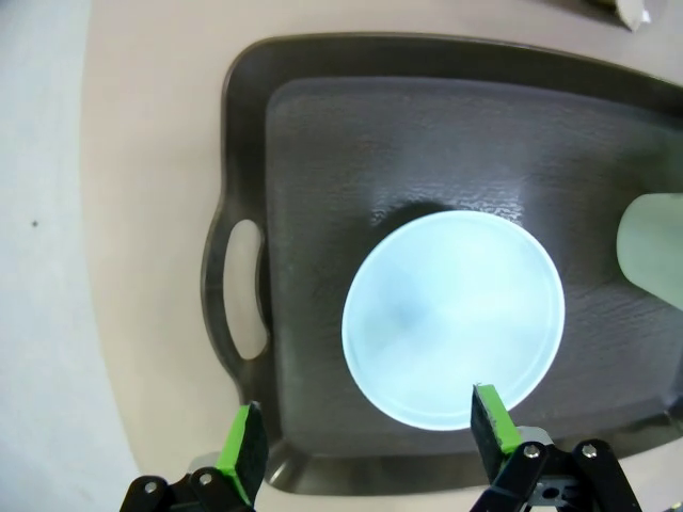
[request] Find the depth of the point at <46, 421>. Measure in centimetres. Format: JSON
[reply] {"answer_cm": 25.6}
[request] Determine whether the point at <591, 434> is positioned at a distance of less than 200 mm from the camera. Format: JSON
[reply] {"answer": false}
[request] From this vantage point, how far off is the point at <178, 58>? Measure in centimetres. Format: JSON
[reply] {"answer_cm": 19.8}
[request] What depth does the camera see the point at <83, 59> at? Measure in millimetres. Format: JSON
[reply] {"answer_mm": 192}
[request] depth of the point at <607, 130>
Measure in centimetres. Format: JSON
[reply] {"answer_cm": 22.0}
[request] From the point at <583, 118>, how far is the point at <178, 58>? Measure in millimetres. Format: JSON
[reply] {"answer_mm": 269}
